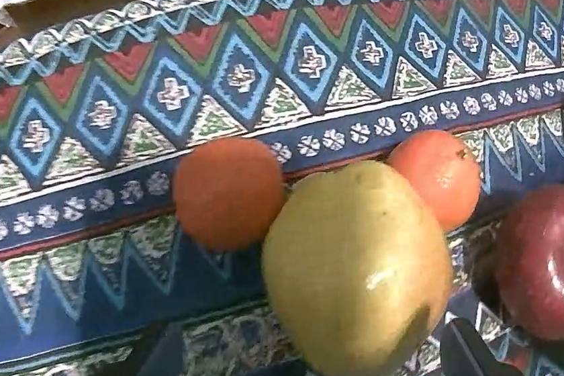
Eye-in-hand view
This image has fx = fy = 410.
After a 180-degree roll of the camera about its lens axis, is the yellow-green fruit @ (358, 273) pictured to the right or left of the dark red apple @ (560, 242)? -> Right.
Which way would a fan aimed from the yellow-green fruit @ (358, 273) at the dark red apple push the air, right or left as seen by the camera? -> Right.
